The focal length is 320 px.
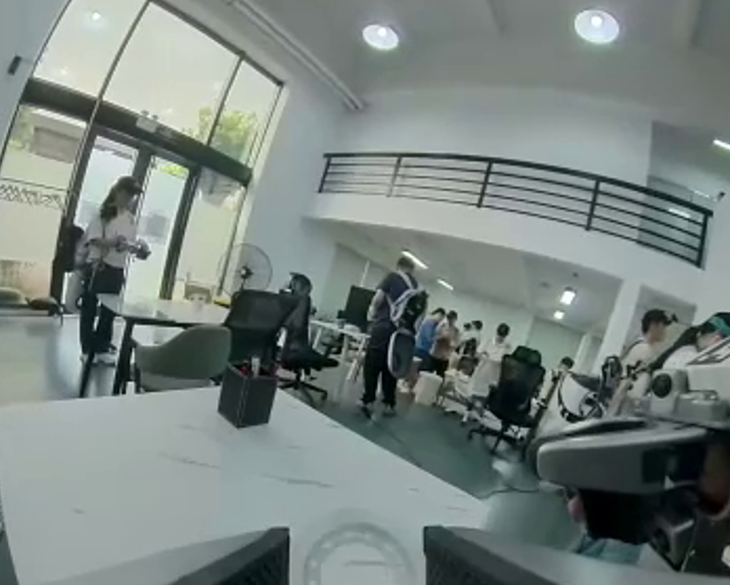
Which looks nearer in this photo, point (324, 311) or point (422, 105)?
point (422, 105)

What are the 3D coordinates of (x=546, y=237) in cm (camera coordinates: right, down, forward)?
(242.2, -81.9, 407.2)

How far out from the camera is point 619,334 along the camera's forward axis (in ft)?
11.009

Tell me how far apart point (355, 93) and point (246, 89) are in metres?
2.156

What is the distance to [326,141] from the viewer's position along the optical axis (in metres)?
6.204

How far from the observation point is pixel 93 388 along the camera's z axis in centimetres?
186.5

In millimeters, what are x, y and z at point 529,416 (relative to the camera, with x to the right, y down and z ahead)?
(1828, 1275, 3057)

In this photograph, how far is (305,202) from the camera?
6.096 m

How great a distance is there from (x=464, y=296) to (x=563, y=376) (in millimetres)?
3883

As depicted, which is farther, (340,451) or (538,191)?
(538,191)

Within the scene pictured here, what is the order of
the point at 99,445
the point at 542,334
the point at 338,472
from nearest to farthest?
the point at 99,445 → the point at 338,472 → the point at 542,334

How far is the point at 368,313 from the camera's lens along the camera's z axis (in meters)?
3.588

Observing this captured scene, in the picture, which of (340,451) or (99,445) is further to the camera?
(340,451)

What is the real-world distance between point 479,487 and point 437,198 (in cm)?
423.8

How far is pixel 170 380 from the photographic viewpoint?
51.16 inches

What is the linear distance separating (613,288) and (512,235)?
1786 millimetres

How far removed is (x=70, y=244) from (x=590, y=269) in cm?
647.4

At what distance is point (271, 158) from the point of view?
17.435ft

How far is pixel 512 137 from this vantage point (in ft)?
15.202

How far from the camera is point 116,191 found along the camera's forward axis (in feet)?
7.791

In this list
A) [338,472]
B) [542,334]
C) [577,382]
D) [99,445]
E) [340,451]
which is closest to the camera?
[99,445]

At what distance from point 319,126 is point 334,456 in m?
6.513

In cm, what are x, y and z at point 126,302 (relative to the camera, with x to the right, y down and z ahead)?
(-144.4, -0.4, 167.8)
